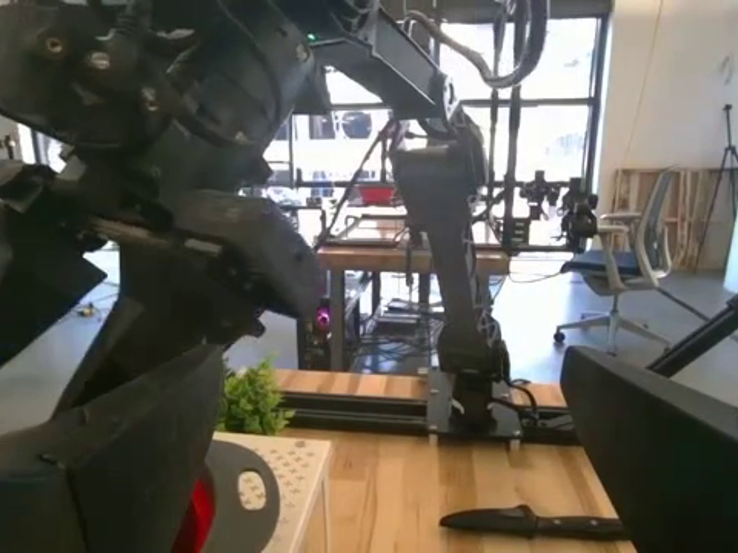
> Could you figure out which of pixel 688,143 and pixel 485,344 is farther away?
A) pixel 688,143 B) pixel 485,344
A) pixel 688,143
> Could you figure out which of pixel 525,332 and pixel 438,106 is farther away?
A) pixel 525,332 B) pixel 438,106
A) pixel 525,332
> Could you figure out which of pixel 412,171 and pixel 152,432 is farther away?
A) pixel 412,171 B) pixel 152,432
A) pixel 412,171
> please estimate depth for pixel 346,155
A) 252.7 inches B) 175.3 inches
B) 175.3 inches
